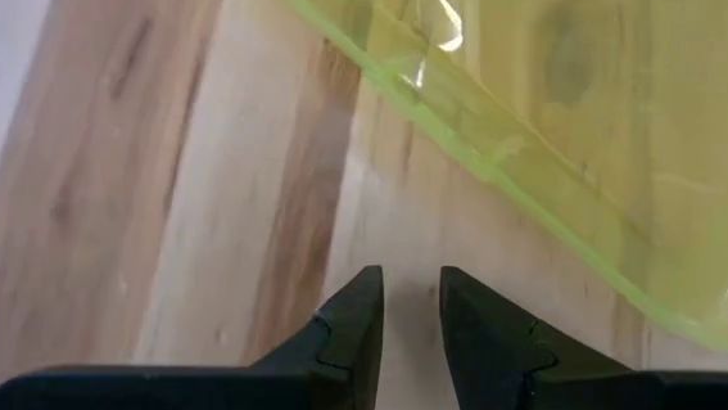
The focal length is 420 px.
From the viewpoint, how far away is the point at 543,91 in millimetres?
128

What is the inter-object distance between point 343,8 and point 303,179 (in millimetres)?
54

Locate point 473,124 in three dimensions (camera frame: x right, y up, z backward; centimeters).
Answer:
(3.3, 2.4, -12.4)

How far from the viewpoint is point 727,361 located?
0.400 ft

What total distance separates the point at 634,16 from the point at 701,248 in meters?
0.080

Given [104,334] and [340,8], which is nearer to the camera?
[104,334]

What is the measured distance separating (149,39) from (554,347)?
0.411ft

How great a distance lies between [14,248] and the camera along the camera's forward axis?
0.347ft

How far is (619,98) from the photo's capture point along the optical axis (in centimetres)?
13.1

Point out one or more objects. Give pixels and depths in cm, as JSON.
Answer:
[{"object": "lid", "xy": [530, 133], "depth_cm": 12.5}]

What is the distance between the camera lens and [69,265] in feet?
0.350

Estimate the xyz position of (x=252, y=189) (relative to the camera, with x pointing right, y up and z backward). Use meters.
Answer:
(-0.030, 0.004, -0.114)

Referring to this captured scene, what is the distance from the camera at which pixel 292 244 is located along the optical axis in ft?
0.371

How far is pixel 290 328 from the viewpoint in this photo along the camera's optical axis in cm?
11.0

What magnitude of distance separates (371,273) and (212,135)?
2.29 inches

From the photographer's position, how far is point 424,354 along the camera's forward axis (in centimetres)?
11.2

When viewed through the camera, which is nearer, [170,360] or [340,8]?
[170,360]
